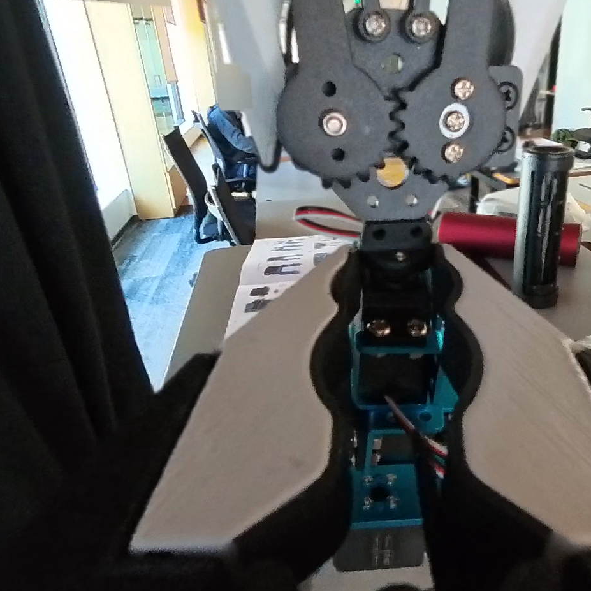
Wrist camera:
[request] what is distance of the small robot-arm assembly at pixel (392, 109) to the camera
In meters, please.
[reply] It's roughly 0.116 m from the lens.
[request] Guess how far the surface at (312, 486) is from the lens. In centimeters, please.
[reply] The surface at (312, 486) sits about 7.1 cm away.
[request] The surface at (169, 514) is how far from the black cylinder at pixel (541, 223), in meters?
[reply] About 0.551 m, straight-line.
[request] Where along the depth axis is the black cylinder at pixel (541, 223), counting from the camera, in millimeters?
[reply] It's 526 mm away.
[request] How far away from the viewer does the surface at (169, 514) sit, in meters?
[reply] 0.071 m, roughly.
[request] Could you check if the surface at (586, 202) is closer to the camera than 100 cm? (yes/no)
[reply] no
